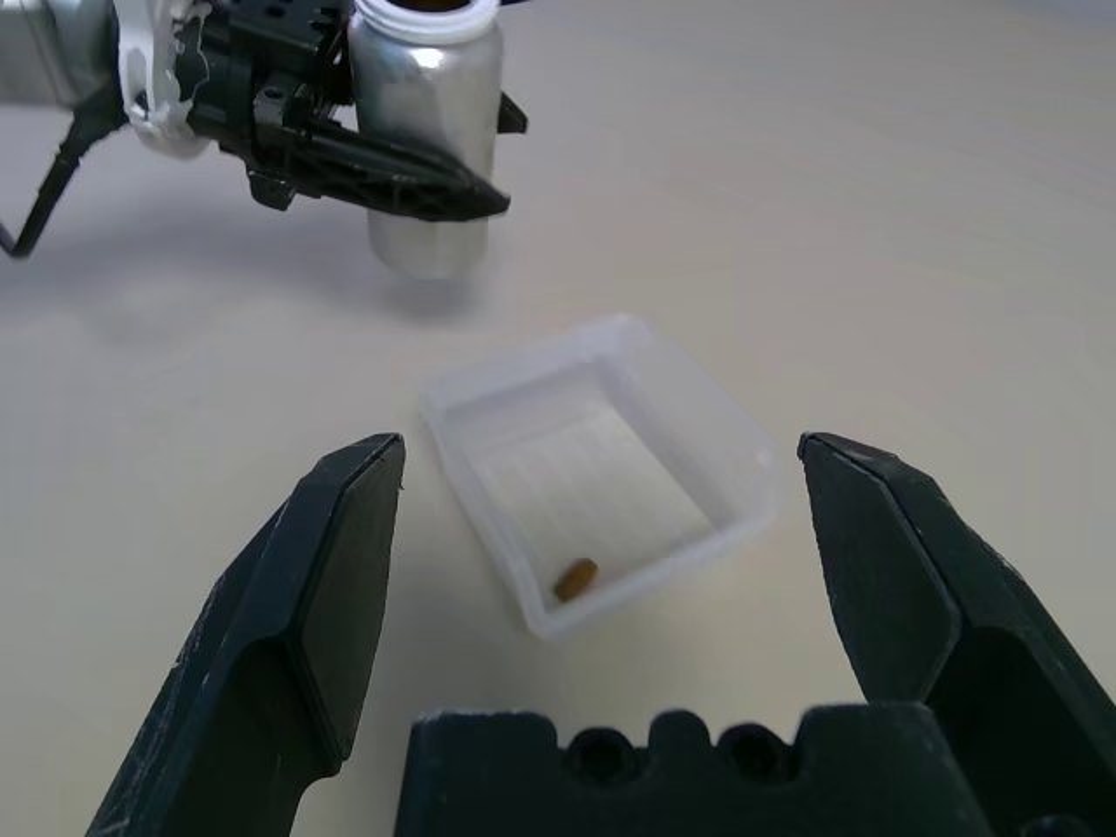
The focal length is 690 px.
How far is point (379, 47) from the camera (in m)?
0.225
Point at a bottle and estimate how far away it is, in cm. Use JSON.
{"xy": [429, 95], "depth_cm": 23.4}
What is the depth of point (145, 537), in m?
0.262
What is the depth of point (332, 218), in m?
0.428
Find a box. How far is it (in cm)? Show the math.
Location: (602, 473)
Edges: (470, 522), (726, 394)
Size in the image = sqrt((726 - 470)^2 + (522 - 394)^2) = 286 px
Actual size: about 12.4 cm
Depth = focal length * actual size / size in the image = 690 * 12.4 / 286 = 29.9 cm
